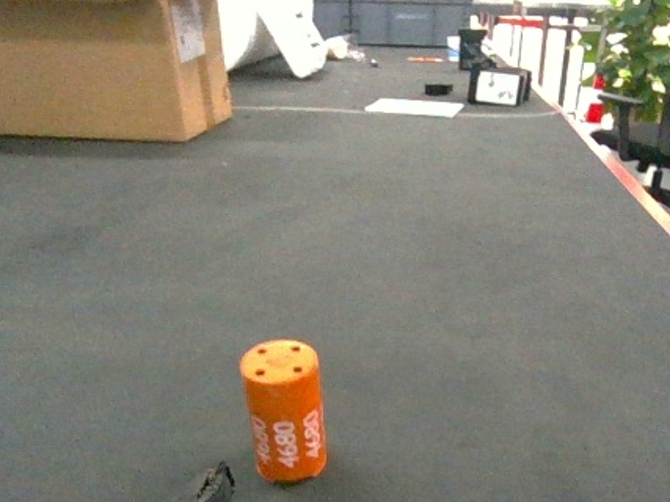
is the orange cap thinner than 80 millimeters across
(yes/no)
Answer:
yes
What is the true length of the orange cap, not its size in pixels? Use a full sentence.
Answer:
Based on the photo, the length of the orange cap is estimated at 88 millimeters.
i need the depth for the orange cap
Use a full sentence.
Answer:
The orange cap lies at roughly 363 millimeters from the camera.
